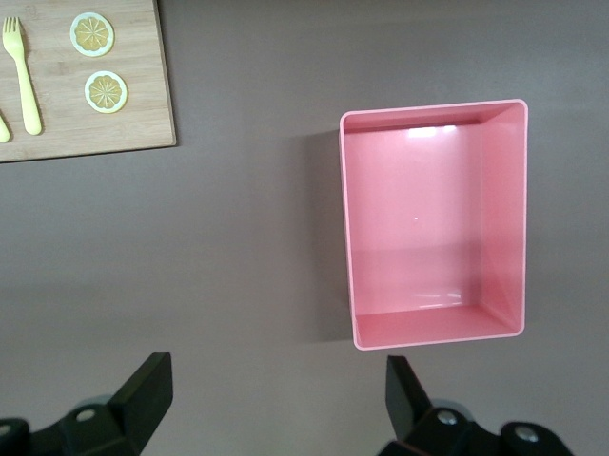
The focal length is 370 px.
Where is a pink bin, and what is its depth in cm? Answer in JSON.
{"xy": [434, 175], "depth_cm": 57.5}
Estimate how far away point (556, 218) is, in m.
0.59
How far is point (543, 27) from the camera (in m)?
0.54
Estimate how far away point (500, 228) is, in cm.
54.4
